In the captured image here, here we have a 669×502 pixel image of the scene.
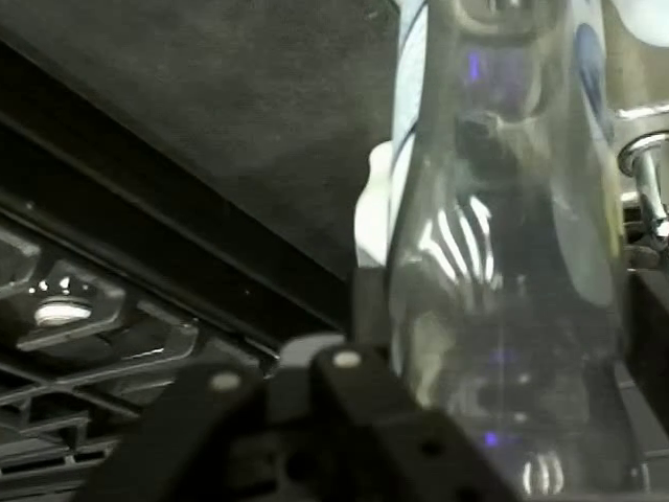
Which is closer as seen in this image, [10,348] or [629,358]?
[629,358]

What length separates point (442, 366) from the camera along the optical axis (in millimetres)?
149

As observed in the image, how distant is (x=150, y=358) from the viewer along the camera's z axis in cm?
50.5

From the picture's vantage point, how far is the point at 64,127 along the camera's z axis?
16.12 inches

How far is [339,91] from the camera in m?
0.416

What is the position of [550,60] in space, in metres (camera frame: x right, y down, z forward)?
(0.048, -0.043, 0.168)

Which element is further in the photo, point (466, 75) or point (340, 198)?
point (340, 198)

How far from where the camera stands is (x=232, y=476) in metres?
0.109

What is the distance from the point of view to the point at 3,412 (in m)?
0.632

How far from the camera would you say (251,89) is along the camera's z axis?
0.416 m

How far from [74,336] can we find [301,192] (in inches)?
6.43

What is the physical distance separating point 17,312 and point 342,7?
1.154 ft

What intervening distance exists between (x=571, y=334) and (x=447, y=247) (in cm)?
3.0

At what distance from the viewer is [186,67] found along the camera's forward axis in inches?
15.87

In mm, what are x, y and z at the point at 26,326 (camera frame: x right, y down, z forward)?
(-227, 56, 581)

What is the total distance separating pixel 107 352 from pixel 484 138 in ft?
1.348

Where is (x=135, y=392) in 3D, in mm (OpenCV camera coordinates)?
(-141, 101, 556)

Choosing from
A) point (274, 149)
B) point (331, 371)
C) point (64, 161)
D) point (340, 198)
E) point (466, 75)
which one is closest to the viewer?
point (331, 371)

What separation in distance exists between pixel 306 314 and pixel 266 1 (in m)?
0.252

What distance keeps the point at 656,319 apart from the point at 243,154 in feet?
1.148

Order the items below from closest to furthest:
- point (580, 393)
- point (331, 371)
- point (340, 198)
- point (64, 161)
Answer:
point (331, 371) < point (580, 393) < point (64, 161) < point (340, 198)

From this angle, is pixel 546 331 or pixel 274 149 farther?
pixel 274 149

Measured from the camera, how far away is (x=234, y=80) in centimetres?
41.0
